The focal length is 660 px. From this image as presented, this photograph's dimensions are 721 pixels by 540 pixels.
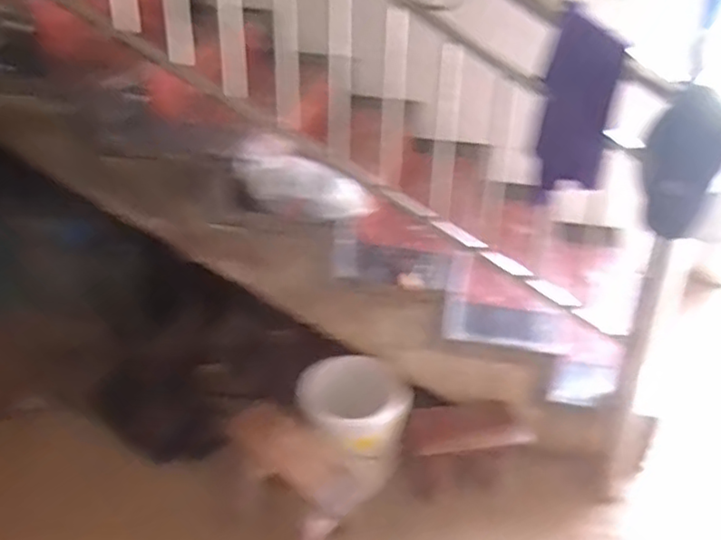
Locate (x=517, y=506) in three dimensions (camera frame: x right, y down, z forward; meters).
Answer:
(0.397, 0.599, 1.654)

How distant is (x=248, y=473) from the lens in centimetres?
167.1

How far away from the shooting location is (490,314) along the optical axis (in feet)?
5.702

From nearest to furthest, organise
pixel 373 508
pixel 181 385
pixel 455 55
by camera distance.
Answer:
pixel 455 55 < pixel 373 508 < pixel 181 385

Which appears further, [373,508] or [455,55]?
[373,508]

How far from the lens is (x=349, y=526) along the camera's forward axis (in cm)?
158.2

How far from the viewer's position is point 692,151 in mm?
1263

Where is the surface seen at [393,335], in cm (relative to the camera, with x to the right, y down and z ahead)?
(8.7, 17.3, 174.5)

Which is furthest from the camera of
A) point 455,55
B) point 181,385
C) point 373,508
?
point 181,385

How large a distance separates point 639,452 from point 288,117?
1.257m

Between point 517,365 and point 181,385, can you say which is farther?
point 181,385

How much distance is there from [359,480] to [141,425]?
0.819 meters

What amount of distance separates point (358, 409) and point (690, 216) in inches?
36.44

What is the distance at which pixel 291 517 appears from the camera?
153.4 centimetres

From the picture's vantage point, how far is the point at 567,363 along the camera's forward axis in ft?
5.634

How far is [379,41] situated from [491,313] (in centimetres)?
73.8

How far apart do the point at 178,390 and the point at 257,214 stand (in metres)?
0.686

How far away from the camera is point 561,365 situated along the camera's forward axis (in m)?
1.713

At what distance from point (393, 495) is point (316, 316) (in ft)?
1.626

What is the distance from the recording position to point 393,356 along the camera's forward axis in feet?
5.739

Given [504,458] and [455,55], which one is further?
[504,458]

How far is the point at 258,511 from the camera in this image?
5.286 ft

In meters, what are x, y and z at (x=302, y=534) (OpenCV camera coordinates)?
(-0.130, 0.599, 1.517)
